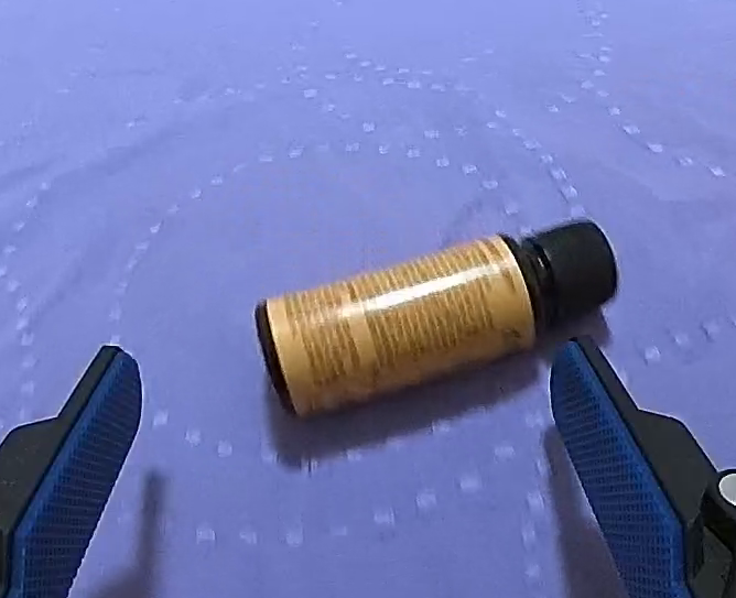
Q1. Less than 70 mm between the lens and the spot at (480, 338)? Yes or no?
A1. No.

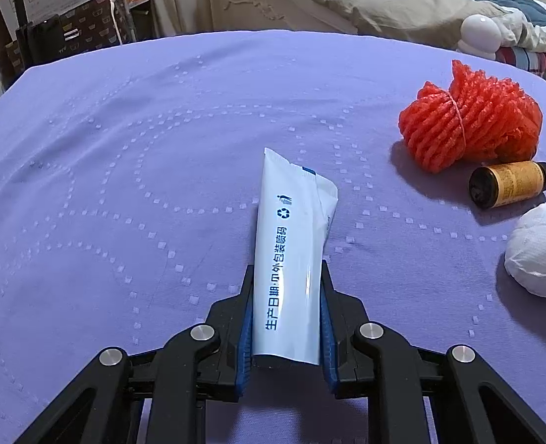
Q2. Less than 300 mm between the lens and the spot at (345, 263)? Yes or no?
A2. Yes.

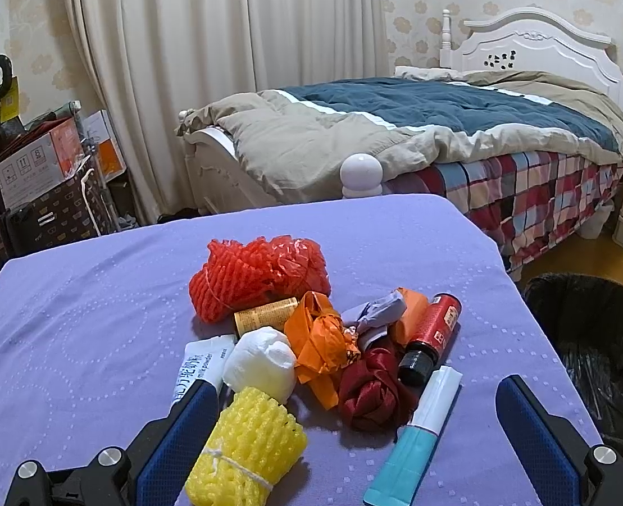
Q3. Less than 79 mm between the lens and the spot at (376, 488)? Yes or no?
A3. No.

